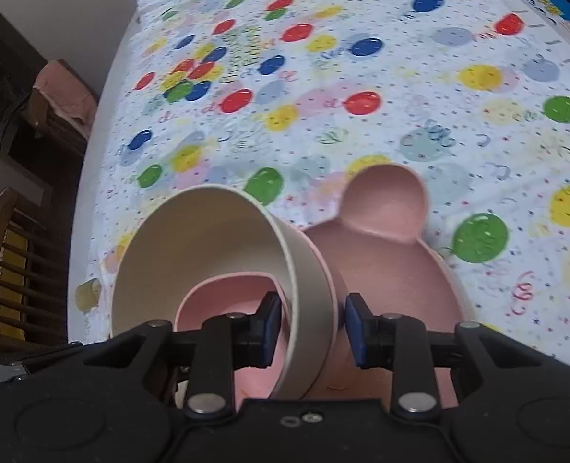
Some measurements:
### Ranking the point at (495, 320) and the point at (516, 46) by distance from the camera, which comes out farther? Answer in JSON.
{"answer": "point at (516, 46)"}

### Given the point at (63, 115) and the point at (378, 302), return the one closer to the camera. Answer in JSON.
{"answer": "point at (378, 302)"}

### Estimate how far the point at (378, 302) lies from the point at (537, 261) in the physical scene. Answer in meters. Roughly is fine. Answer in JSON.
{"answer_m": 0.14}

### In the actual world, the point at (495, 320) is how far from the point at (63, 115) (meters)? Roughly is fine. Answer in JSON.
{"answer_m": 1.35}

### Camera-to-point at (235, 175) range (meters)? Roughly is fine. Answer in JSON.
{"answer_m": 0.41}

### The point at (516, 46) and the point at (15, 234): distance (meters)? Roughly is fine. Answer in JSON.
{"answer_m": 2.23}

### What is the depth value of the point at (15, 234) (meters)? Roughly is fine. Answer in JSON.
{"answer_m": 1.60}

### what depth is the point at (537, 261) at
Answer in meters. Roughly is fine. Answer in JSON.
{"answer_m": 0.24}

